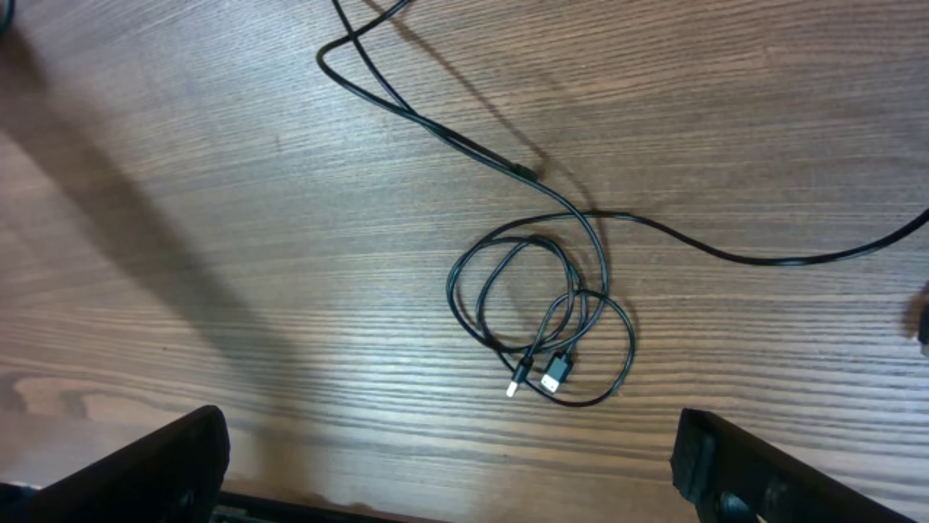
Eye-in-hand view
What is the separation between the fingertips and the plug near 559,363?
approx 9.4 in
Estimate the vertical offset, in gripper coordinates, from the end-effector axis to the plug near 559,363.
5.0 in down
